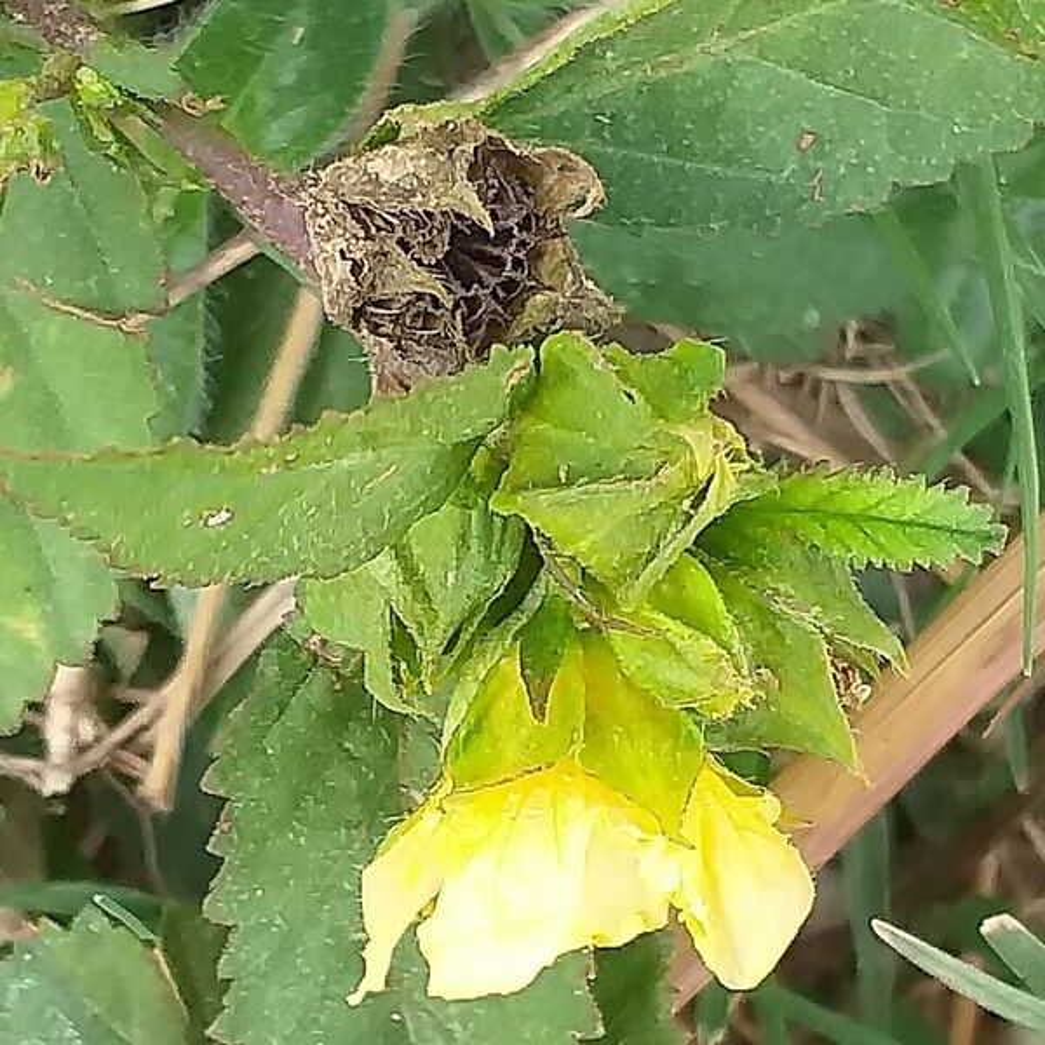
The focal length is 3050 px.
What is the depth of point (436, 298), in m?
0.09
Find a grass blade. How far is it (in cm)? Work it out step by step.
Position in the image: (1012, 361)
Edges: (984, 162), (1030, 671)
Span in pixels = √((1030 - 984)² + (671 - 162)²) = 511 px
True span ≈ 1.9 cm
Distance = focal length · true span / span in pixels = 3050 · 1.9 / 511 = 11.3 cm
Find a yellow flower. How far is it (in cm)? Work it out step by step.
Position in the image: (580, 878)
Edges: (364, 892), (803, 864)
Span in pixels = √((803 - 364)² + (892 - 864)²) = 440 px
True span ≈ 1.2 cm
Distance = focal length · true span / span in pixels = 3050 · 1.2 / 440 = 8.3 cm
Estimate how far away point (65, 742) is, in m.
0.12
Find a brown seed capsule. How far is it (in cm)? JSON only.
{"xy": [451, 246], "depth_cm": 9.0}
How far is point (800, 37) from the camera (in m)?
0.10
